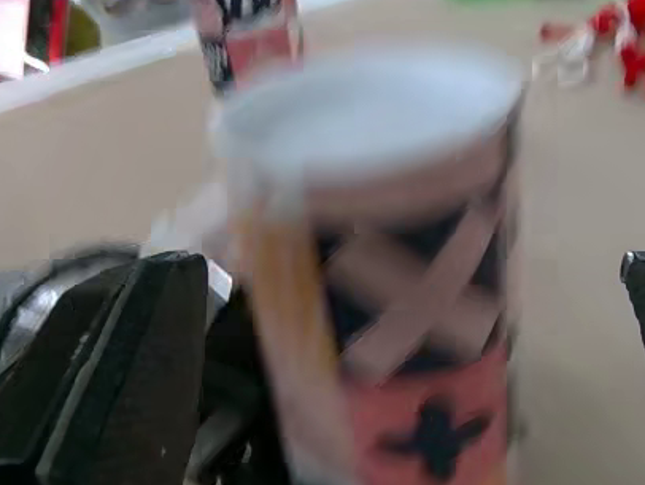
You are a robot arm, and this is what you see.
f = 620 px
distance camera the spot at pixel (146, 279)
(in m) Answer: 0.08m
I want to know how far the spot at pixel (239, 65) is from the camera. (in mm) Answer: 404mm
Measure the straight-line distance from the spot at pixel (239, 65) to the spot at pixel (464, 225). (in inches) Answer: 12in
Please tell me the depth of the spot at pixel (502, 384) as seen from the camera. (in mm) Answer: 154mm
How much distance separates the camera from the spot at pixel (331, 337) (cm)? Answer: 13cm
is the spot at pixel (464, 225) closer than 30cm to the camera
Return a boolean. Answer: True
